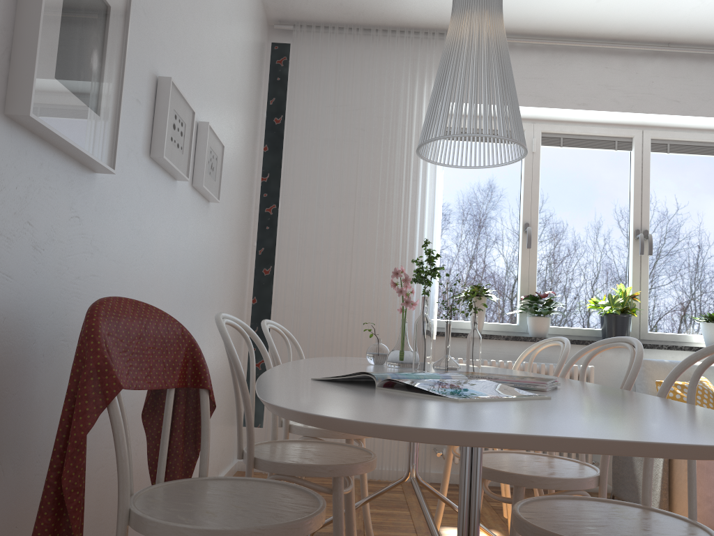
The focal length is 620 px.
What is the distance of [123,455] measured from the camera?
1.18 m

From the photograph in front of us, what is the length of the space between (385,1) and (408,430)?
360 cm

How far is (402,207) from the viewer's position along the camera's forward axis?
3938mm

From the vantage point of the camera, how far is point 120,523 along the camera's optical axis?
1.17 metres

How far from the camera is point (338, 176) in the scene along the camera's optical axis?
13.0 ft

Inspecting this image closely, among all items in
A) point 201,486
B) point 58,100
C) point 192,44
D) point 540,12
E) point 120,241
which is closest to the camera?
point 58,100

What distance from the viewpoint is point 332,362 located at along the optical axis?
221 centimetres

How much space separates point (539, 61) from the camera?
4.11 meters

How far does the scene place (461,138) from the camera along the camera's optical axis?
14.1 feet

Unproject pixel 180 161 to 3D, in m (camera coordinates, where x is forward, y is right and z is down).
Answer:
(2.20, -0.63, -0.42)

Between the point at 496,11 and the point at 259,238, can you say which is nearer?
the point at 496,11

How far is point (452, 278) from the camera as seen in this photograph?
423 cm

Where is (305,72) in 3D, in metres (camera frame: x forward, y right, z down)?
(4.02, -0.34, -1.34)

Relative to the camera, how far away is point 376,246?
393 centimetres

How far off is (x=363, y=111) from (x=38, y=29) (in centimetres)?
294

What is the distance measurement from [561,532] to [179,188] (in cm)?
178

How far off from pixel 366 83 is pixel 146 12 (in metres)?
2.28

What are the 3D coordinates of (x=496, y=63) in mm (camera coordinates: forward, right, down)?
(1578, 357, -548)

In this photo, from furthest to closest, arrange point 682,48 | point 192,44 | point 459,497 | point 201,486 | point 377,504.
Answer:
point 682,48
point 377,504
point 192,44
point 201,486
point 459,497

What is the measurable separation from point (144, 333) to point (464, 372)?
787 millimetres

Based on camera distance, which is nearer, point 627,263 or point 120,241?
point 120,241

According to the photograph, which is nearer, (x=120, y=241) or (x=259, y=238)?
(x=120, y=241)

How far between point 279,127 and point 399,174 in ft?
2.84
